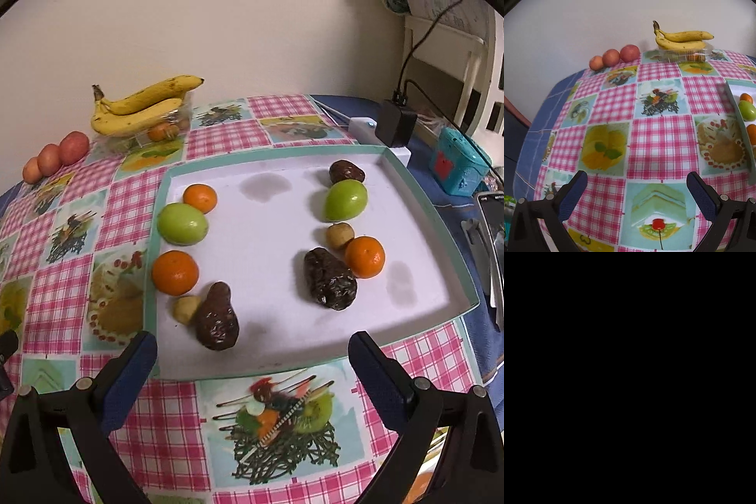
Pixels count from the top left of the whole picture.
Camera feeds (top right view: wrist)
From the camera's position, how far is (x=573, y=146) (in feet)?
0.897

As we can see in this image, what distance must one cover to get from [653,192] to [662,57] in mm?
375

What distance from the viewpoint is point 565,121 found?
0.345 m

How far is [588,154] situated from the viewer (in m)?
0.243

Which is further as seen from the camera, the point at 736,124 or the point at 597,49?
the point at 597,49

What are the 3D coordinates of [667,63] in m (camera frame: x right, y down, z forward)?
(0.120, -0.210, 0.344)

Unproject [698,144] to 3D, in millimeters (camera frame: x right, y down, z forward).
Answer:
(118, 30, 179)

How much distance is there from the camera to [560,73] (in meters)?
0.584

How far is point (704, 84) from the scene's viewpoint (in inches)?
9.52

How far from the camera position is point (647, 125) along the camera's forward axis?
0.234m

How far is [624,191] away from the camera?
0.177 m

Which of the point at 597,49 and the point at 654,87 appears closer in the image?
the point at 654,87

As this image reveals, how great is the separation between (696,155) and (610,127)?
0.612 feet

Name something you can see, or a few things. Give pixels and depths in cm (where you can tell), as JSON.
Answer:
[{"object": "checked tablecloth", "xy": [663, 136], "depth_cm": 21.1}, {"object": "tray", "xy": [750, 165]}]

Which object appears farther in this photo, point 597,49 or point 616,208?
point 597,49

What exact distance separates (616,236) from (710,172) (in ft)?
0.611

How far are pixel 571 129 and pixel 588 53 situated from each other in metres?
0.414

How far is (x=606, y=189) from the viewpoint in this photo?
0.187m
